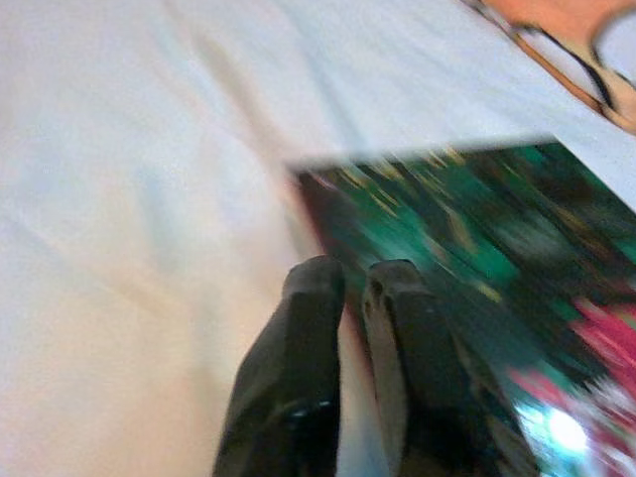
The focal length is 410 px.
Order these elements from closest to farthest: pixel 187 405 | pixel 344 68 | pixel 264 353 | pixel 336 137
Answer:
pixel 264 353 → pixel 187 405 → pixel 336 137 → pixel 344 68

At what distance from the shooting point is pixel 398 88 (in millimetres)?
251

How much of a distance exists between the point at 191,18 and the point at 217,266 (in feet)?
0.75

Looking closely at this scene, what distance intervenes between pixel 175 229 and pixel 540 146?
0.564ft

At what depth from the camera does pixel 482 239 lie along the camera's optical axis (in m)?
0.16

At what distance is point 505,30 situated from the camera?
12.09 inches

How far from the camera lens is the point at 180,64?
25.8 centimetres

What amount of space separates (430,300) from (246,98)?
194mm

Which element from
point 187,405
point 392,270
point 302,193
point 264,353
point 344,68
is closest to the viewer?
point 264,353

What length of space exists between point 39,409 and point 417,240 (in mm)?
134

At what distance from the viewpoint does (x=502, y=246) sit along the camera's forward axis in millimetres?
154

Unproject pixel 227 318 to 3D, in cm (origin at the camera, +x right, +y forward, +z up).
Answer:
(-3.2, 14.4, -2.8)

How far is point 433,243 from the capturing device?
15.4 centimetres

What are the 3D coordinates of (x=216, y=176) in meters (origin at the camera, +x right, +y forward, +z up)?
(-0.047, 0.192, 0.028)

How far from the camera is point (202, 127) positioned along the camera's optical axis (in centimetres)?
21.7

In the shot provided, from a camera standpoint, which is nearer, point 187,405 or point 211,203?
point 187,405

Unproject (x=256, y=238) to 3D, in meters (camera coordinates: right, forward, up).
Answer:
(-0.025, 0.167, 0.000)

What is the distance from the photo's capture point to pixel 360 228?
0.509ft

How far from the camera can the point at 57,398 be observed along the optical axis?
0.12 meters

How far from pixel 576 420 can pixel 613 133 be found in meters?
0.19

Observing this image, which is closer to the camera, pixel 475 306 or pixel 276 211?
pixel 475 306

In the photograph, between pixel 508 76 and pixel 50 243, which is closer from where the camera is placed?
pixel 50 243

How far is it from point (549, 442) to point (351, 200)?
0.325ft
